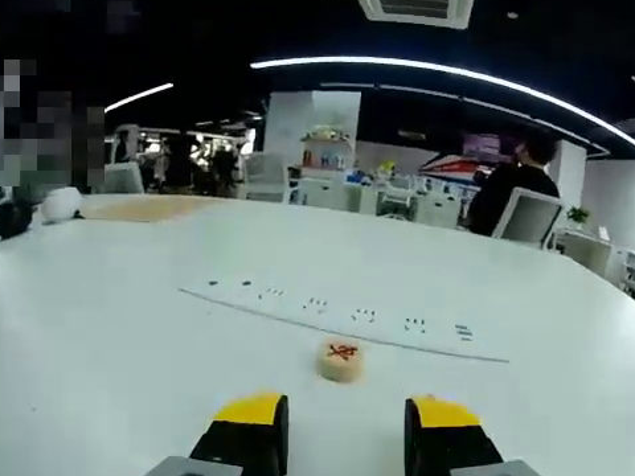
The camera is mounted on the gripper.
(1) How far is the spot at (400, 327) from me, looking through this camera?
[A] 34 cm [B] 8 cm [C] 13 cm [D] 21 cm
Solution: [D] 21 cm
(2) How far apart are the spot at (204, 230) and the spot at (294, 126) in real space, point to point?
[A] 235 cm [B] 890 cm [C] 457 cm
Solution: [C] 457 cm
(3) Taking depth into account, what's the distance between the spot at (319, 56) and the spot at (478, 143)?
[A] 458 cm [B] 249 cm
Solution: [B] 249 cm
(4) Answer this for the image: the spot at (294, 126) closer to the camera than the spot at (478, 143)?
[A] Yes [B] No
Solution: [B] No
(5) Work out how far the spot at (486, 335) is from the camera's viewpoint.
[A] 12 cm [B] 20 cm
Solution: [B] 20 cm
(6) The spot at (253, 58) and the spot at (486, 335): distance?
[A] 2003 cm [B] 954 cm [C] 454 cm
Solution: [C] 454 cm
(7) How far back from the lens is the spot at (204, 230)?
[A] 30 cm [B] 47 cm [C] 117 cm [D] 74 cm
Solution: [B] 47 cm
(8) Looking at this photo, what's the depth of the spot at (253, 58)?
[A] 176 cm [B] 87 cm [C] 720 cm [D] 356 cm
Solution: [D] 356 cm
